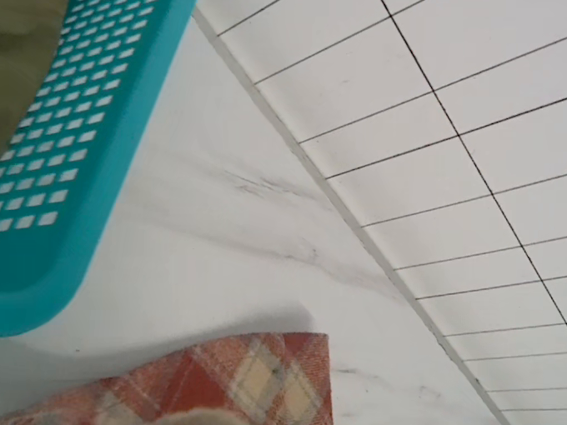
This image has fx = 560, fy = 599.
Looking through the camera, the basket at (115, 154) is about 236 millimetres away.
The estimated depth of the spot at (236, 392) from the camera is 401 millimetres.
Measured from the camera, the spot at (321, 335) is 503 millimetres away.
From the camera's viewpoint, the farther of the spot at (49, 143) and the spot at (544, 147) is the spot at (544, 147).
